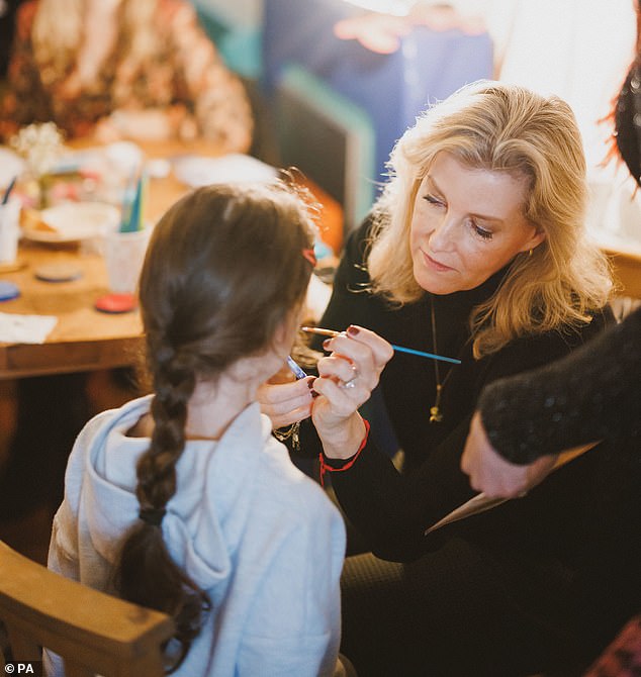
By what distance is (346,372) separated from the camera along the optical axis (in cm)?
106

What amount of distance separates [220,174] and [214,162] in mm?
207

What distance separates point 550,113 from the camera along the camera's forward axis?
4.09 ft

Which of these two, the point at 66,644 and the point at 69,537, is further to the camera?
the point at 69,537

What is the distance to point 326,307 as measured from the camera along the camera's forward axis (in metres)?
1.69

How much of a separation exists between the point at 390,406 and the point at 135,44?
93.4 inches

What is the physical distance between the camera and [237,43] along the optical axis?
3.25m

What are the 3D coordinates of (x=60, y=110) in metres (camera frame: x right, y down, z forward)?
(-1.14, -1.00, 3.21)

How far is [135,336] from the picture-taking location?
1589 millimetres

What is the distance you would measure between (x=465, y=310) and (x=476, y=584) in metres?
0.51

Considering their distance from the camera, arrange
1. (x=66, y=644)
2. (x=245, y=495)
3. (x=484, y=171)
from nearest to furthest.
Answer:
(x=66, y=644), (x=245, y=495), (x=484, y=171)

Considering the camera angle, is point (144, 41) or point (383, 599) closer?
point (383, 599)

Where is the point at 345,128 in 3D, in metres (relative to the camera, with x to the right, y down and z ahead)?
(0.09, -0.77, 2.69)

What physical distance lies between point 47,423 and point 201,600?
1.58 meters

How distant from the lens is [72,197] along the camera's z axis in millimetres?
2395

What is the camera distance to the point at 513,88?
127 centimetres

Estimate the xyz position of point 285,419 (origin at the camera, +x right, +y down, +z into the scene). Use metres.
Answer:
(-0.06, 0.13, 1.18)

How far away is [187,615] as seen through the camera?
0.87 m

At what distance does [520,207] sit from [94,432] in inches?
30.8

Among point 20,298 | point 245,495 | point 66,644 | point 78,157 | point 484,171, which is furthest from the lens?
point 78,157

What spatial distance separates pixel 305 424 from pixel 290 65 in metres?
2.11

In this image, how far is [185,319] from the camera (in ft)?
2.79

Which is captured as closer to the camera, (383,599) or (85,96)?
(383,599)
